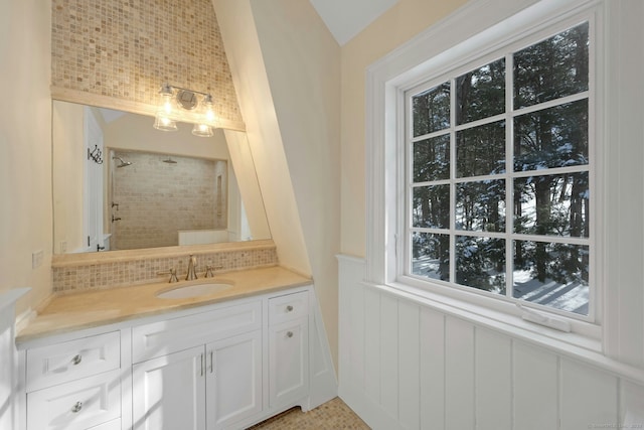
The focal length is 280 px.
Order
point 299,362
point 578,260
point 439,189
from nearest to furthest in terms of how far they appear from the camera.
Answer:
point 578,260 → point 439,189 → point 299,362

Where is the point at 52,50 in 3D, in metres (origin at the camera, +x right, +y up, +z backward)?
(-1.48, 0.90, -1.54)

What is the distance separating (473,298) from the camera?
4.26 feet

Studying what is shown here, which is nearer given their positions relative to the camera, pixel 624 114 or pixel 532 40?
pixel 624 114

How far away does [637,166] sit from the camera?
808mm

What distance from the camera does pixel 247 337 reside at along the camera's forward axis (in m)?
1.62

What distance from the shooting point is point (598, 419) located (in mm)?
876

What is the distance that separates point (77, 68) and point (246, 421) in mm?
2245

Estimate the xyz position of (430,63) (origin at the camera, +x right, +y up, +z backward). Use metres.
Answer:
(0.53, 0.74, -1.38)

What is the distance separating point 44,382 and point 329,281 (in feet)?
4.71

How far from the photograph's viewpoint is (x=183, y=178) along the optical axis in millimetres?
2006

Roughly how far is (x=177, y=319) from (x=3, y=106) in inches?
42.7

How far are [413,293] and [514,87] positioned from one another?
1053 millimetres

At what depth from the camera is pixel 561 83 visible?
1054 millimetres

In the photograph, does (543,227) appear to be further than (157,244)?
No

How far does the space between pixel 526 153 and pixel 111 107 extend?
7.25ft

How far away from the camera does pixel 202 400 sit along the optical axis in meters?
1.48

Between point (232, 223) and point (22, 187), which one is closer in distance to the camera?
point (22, 187)

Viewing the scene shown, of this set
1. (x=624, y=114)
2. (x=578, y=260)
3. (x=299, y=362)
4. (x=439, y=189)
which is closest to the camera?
(x=624, y=114)

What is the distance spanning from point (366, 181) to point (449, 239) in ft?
1.86

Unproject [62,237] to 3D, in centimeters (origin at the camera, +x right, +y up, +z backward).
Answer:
(-145, -12, -157)

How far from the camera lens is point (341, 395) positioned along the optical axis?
1964 millimetres

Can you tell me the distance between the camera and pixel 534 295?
112 centimetres
